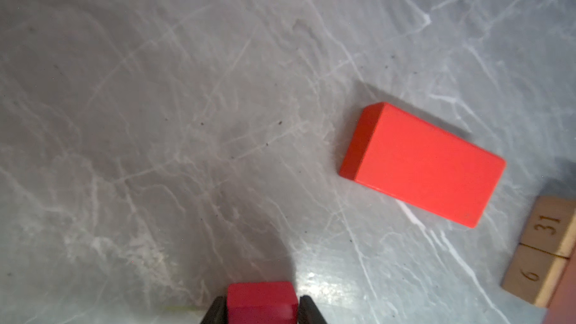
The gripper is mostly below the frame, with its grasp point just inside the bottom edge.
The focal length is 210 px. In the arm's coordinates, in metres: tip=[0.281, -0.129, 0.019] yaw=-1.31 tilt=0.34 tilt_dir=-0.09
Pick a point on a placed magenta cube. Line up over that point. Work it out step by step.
Placed magenta cube: at (261, 305)
Where the gripper would land: (261, 310)
Error right in the image ≈ 0.000 m
Error up in the image ≈ 0.007 m
Image right, in the arm's axes = (cos(yaw), sin(yaw)) = (cos(-1.31), sin(-1.31)) = (0.258, -0.966)
Image up, in the arm's axes = (-sin(yaw), cos(yaw)) = (0.966, 0.258)
Move = error right × image right + error up × image up = 0.000 × (0.258, -0.966) + 0.007 × (0.966, 0.258) = (0.007, 0.002) m
Target = tip + move = (0.281, -0.129) + (0.007, 0.002) = (0.288, -0.127) m
Length of the move = √(0.007² + 0.002²) = 0.007 m
Lined up already (within 0.02 m)? 0.007 < 0.02, so yes
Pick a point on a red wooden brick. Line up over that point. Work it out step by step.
Red wooden brick: at (405, 158)
Where the gripper would land: (261, 310)
Error right in the image ≈ 0.056 m
Error up in the image ≈ 0.063 m
Image right, in the arm's axes = (cos(yaw), sin(yaw)) = (cos(-1.31), sin(-1.31)) = (0.258, -0.966)
Image up, in the arm's axes = (-sin(yaw), cos(yaw)) = (0.966, 0.258)
Move = error right × image right + error up × image up = 0.056 × (0.258, -0.966) + 0.063 × (0.966, 0.258) = (0.075, -0.038) m
Target = tip + move = (0.281, -0.129) + (0.075, -0.038) = (0.356, -0.167) m
Length of the move = √(0.075² + (-0.038)²) = 0.084 m
Lined up already (within 0.02 m)? 0.084 ≥ 0.02, so no
